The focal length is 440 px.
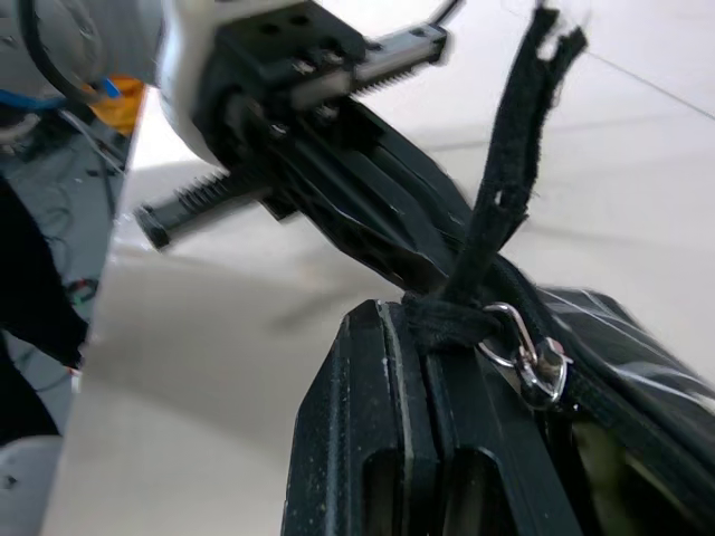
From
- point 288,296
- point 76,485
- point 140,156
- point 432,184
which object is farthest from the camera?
point 140,156

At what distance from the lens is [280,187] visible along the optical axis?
0.131 metres

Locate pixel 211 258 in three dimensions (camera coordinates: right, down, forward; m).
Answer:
(-0.073, -0.005, 0.230)

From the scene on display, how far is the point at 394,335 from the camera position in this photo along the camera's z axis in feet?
0.233

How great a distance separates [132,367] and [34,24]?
0.138m

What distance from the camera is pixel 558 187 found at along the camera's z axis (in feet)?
0.754

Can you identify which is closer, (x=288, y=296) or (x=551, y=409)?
(x=551, y=409)

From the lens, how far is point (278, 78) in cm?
10.8

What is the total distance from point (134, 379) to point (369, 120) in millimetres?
148

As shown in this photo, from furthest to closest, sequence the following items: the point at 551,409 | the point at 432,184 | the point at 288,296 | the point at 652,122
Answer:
the point at 652,122, the point at 288,296, the point at 432,184, the point at 551,409

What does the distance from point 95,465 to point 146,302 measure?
0.259ft

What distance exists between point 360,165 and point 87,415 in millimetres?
156

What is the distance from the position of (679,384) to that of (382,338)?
4.5 cm

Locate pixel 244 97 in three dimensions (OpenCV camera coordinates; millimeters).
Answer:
(-29, -46, 118)

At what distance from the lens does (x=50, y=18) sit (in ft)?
0.522

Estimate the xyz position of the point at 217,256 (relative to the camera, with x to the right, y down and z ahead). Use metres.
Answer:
(-0.070, -0.006, 0.231)

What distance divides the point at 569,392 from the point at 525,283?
0.77 inches

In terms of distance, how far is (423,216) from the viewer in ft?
0.332

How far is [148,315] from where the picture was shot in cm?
21.2

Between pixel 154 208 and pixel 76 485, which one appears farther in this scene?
pixel 76 485

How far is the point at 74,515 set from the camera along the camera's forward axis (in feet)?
0.500

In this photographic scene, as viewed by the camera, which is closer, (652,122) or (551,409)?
(551,409)

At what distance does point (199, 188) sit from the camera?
130mm
